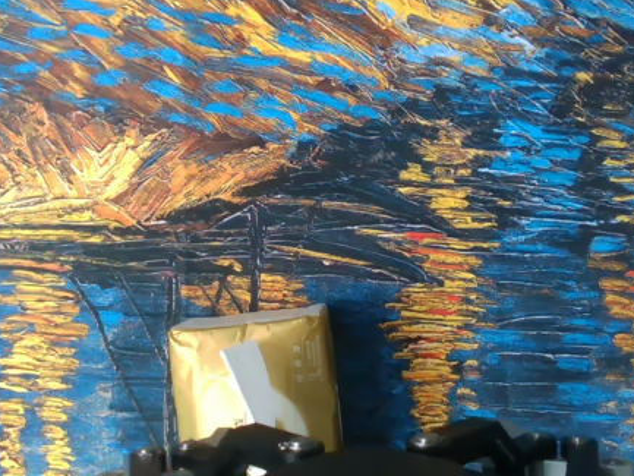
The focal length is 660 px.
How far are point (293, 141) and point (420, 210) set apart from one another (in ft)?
0.305

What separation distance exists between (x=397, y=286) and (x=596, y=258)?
0.425 ft

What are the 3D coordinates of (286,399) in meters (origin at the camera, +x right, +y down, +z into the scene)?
(-0.016, 0.086, 0.357)

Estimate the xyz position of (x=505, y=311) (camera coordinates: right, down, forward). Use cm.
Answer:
(12.1, 4.7, 41.6)

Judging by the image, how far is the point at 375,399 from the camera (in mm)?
422

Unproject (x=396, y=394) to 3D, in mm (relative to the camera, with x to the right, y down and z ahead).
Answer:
(51, 101, 421)

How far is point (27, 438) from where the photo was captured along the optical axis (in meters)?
0.437

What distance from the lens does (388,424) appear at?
1.381 feet

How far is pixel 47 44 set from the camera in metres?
0.438

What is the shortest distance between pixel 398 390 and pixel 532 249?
0.409 feet

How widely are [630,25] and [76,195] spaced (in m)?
0.370

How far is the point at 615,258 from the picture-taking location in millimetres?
411

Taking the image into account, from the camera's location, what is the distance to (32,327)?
1.436 ft

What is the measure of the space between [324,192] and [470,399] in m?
0.163

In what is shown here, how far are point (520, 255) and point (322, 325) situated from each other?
0.454 feet

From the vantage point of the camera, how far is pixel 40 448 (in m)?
0.437

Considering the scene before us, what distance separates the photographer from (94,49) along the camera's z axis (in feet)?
1.432

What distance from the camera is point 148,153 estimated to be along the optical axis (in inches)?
17.05
